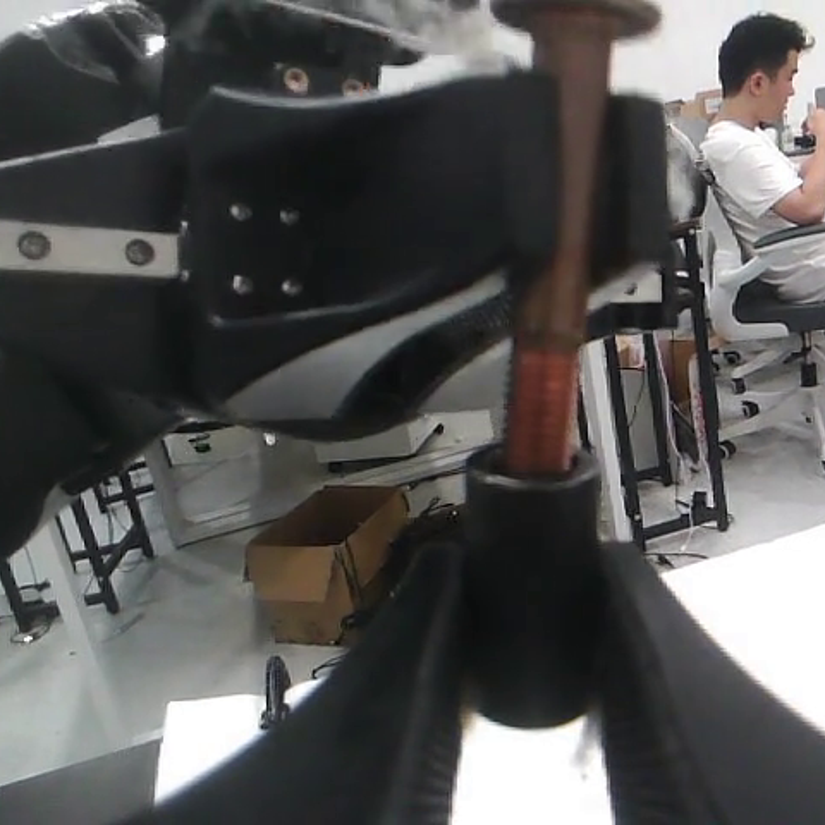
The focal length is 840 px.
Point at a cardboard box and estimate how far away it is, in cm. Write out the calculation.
Position in the image: (315, 562)
Opposite edges: (246, 565), (384, 565)
Apparent size = 384 - 246 = 138 px
True size ≈ 30.7 cm
Depth = focal length * true size / apparent size = 840 * 30.7 / 138 = 186.9 cm
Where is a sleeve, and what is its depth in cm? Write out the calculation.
Position in the image: (751, 172)
Opposite edges: (724, 188), (771, 148)
Apparent size = sqrt((771 - 724)^2 + (188 - 148)^2) = 62 px
True size ≈ 15.6 cm
Depth = focal length * true size / apparent size = 840 * 15.6 / 62 = 211.4 cm
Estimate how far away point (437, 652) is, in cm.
8.9
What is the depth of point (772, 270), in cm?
231.8
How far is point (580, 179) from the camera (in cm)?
10.1
